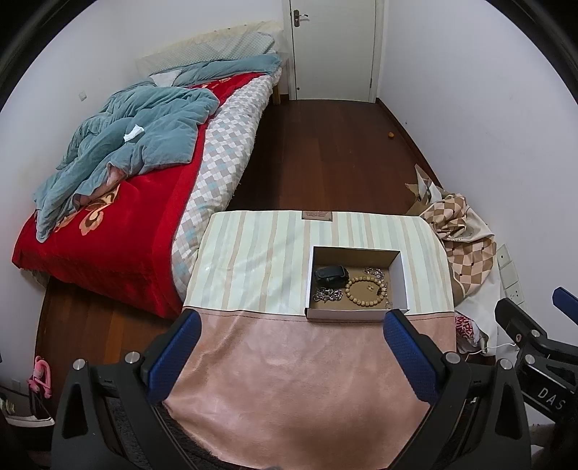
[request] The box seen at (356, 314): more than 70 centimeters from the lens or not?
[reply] No
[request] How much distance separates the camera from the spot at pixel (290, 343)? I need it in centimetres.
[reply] 37.5 centimeters
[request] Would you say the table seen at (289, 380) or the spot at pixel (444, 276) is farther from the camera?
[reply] The spot at pixel (444, 276)
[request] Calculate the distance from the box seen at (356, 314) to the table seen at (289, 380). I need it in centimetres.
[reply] 16.4 centimeters
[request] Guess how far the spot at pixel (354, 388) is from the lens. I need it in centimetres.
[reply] 32.1 centimeters
